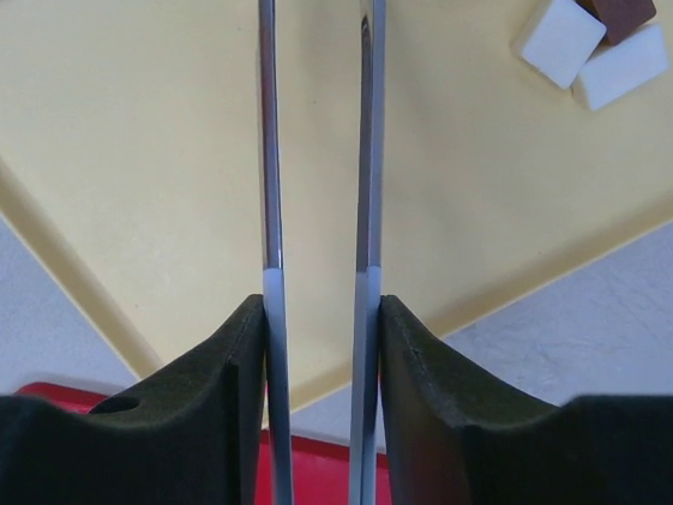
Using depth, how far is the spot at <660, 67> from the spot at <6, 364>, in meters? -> about 0.317 meters
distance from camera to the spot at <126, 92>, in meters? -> about 0.200 meters
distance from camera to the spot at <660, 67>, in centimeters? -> about 21.7 centimeters
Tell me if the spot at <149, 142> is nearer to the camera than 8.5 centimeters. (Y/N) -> N
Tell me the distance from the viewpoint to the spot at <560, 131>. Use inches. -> about 9.4 inches
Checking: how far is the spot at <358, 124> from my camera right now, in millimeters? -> about 220 millimeters
